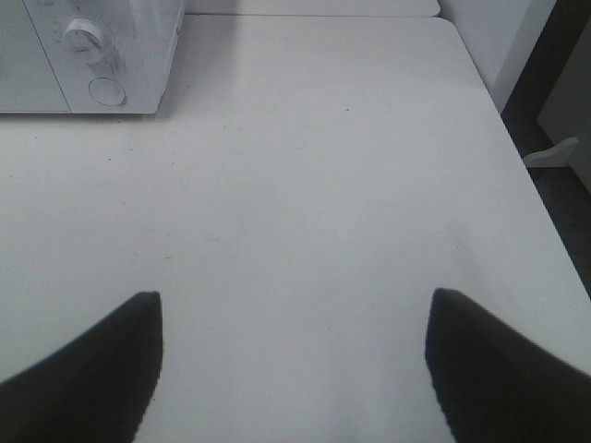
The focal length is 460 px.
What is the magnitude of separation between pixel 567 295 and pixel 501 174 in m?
0.144

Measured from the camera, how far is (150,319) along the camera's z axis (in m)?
0.108

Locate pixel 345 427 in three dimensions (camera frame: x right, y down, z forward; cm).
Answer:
(3.5, 15.5, 32.2)

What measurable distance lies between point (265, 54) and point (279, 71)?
4.2 centimetres

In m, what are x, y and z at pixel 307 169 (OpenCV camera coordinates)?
(0.013, -0.036, 0.485)

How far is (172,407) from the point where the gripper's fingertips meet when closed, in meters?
0.253

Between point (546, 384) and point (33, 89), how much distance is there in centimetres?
53.1

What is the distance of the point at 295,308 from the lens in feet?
1.243

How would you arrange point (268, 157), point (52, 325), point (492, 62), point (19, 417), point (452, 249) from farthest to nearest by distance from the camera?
point (492, 62), point (268, 157), point (452, 249), point (52, 325), point (19, 417)

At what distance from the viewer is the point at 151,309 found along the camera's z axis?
0.108 metres

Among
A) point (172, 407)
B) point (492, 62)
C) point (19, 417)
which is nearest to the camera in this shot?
point (19, 417)

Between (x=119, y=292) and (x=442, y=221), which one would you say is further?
(x=442, y=221)

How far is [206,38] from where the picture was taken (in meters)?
0.643

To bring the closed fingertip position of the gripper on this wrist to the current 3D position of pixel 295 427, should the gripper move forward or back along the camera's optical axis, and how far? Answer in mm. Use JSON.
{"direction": "forward", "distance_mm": 200}

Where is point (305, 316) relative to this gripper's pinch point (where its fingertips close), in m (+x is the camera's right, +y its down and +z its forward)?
(0.008, 0.060, 0.254)

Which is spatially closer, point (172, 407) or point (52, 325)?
point (172, 407)

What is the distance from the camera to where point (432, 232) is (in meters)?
0.435

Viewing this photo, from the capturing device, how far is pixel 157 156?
490 millimetres

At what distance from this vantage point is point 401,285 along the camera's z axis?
396 millimetres

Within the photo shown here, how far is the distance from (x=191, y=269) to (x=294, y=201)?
0.392ft

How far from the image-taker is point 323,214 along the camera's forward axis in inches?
17.54

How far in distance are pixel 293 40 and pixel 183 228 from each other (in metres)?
0.348

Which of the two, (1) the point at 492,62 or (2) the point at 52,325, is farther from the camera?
(1) the point at 492,62

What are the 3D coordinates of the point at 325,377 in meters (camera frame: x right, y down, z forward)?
(0.022, 0.129, 0.343)

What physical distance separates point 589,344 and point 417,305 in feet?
0.440

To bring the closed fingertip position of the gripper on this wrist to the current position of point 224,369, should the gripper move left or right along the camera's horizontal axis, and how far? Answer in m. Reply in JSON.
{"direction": "left", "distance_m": 0.053}

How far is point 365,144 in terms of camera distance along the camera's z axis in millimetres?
513
